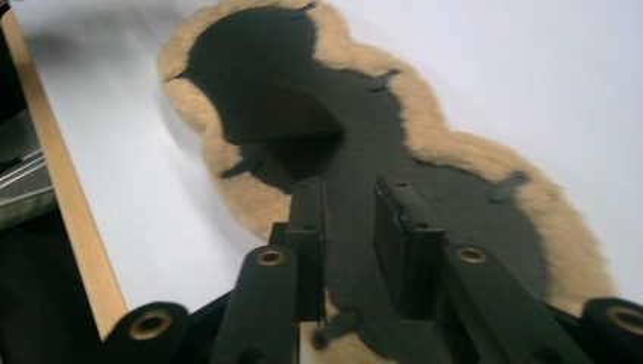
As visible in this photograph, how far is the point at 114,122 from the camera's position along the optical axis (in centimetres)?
23.8

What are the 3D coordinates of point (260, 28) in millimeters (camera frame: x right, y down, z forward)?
(-43, -109, 233)

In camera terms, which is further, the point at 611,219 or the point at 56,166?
the point at 56,166

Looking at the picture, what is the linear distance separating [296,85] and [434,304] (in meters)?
0.162

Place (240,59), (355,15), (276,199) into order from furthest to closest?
1. (355,15)
2. (240,59)
3. (276,199)

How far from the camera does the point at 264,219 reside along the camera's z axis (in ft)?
0.502

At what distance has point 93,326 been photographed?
0.208 meters

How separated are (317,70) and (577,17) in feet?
0.677

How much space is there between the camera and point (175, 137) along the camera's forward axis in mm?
226

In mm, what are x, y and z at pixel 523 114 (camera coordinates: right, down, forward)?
(129, -43, 208)

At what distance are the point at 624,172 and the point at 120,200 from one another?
29.8cm

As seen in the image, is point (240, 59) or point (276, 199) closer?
point (276, 199)

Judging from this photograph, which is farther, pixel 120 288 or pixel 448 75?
pixel 448 75

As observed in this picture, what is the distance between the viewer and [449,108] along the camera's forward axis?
215 mm

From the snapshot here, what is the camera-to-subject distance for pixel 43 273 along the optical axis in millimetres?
231

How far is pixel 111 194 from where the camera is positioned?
0.680 ft

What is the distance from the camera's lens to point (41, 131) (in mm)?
244

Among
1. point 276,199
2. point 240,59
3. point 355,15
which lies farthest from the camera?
point 355,15

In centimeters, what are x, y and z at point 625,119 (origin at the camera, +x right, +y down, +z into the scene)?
(18.7, -3.8, 20.1)

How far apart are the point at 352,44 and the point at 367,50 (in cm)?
1.2

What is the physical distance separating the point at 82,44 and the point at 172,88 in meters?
0.151

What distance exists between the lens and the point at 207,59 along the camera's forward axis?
22.2cm

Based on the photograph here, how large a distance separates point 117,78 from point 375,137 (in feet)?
0.712
